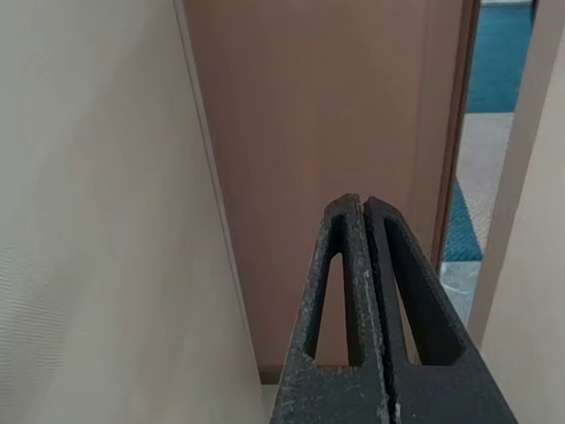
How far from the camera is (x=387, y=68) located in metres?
0.55

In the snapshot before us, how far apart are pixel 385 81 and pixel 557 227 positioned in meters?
0.26

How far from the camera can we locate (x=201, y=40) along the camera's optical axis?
0.56m

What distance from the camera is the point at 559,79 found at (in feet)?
1.54

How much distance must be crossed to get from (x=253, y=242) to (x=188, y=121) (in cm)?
27.0

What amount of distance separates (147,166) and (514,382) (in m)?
0.65

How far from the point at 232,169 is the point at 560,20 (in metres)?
0.40

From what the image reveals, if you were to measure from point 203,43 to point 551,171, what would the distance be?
39.4 centimetres

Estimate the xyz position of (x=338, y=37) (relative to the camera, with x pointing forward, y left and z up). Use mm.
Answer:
(539, -58, 181)

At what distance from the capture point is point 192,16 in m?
0.54

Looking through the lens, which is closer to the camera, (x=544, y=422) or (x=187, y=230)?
(x=187, y=230)

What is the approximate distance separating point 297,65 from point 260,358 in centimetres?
55.8

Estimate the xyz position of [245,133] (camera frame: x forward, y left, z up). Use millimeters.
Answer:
(632, 45, 94)

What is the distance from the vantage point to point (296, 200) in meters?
0.69

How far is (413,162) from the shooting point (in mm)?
626

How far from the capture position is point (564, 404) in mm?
792

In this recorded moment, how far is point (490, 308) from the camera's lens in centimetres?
65.3

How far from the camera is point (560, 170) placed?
1.739ft

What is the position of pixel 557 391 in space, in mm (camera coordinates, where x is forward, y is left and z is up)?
(770, -433, -282)

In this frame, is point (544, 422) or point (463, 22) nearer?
point (463, 22)

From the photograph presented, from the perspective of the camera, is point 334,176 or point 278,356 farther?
point 278,356
